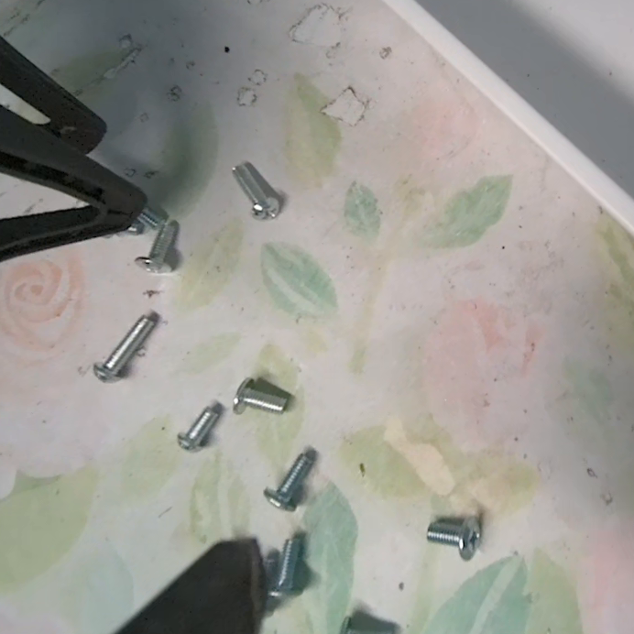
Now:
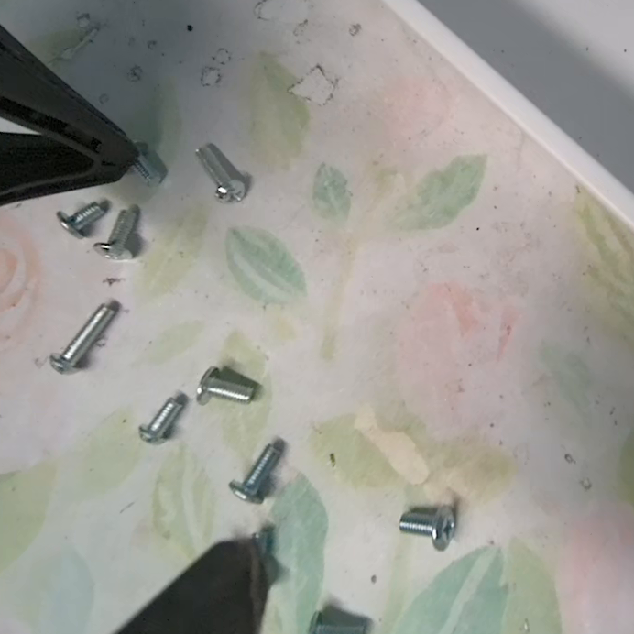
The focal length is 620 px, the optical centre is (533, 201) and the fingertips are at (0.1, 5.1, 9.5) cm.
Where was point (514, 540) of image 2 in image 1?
[537, 551]
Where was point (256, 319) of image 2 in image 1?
[290, 332]
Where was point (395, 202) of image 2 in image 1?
[423, 220]
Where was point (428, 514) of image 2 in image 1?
[454, 524]
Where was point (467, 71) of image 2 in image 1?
[491, 94]
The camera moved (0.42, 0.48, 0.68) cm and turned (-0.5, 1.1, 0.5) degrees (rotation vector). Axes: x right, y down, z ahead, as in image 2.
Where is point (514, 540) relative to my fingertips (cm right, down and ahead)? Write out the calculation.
Same point in image 1: (537, 551)
Lens distortion: small
With the camera's turn undone = (537, 551) rotated by (0.5, -1.1, -0.5) degrees = (528, 544)
Parallax in x = 528 - 514 = 14 px
Pixels from centre = 528 - 533 = -5 px
Depth = (focal length * move right - pixels from centre * move ahead) / parallax = (620 * 0.42 - (-5) * 0.68) / 14 = (260.4 - (-3.4)) / 14 = 263.8 / 14 = 18.8 cm
Right of the camera ≈ -0.6 cm
Down from the camera ≈ 9.6 cm
From the fingertips = (right, down, depth) - fingertips = (-0.6, 9.6, 18.8) - (0.1, 5.1, 9.5) = (-0.7, 4.5, 9.3) cm
Between the fingers? no
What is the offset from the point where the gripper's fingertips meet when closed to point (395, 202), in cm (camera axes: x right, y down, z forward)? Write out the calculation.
Same point in image 1: (423, 220)
Lens distortion: small
With the camera's turn undone = (423, 220) rotated by (0.5, -1.1, -0.5) degrees = (411, 216)
Parallax in x = 411 - 395 = 16 px
Pixels from centre = 411 - 533 = -122 px
Depth = (focal length * move right - pixels from centre * move ahead) / parallax = (620 * 0.42 - (-122) * 0.68) / 16 = (260.4 - (-82.96)) / 16 = 343.36 / 16 = 21.5 cm
Right of the camera = (x - centre x) * depth / focal length = (395 - 533) * 21.5 / 620 = -4.8 cm
Down from the camera = (y - centre y) * depth / focal length = (202 - 201) * 21.5 / 620 = 0.0 cm
From the fingertips = (right, down, depth) - fingertips = (-4.8, 0.0, 21.5) - (0.1, 5.1, 9.5) = (-4.9, -5.1, 12.0) cm
Between the fingers? no
